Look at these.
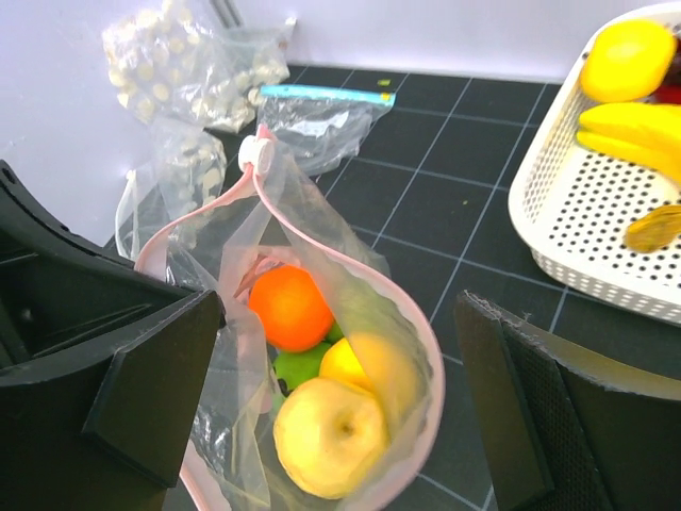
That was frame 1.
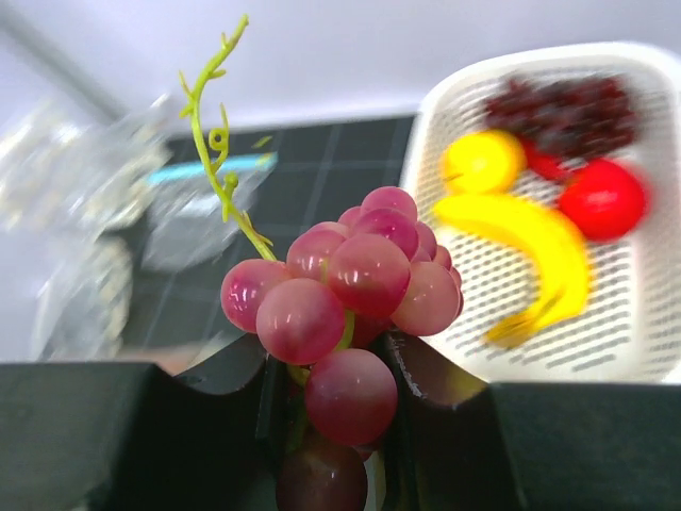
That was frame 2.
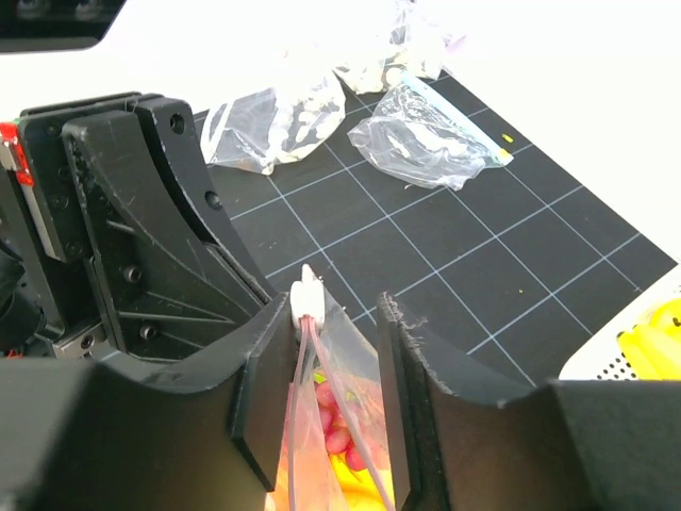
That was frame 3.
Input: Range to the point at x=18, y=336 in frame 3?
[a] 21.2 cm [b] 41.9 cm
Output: b
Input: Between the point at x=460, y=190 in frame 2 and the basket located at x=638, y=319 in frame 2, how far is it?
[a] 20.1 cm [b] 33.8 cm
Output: a
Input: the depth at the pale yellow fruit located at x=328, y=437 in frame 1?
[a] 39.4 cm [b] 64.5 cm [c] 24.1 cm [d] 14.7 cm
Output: c
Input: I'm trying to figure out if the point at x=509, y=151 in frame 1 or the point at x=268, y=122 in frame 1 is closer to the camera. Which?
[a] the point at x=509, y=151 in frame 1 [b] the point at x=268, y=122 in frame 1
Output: a
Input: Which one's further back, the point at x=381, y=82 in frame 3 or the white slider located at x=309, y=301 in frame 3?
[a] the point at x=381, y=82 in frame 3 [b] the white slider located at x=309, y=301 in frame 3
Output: a
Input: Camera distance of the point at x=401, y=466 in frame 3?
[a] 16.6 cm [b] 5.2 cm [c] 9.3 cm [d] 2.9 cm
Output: c
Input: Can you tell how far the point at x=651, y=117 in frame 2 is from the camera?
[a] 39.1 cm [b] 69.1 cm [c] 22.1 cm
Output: a
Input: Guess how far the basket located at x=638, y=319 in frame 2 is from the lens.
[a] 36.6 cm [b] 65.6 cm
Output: a
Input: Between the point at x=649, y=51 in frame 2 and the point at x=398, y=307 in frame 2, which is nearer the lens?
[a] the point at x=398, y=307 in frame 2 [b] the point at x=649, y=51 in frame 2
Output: a
